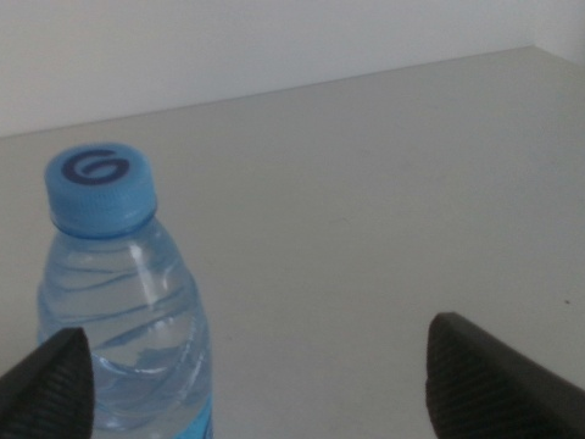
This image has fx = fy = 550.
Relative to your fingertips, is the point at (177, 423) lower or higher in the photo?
Lower
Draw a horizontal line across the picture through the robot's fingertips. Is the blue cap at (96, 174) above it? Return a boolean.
True
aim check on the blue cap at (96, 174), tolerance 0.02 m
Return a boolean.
False
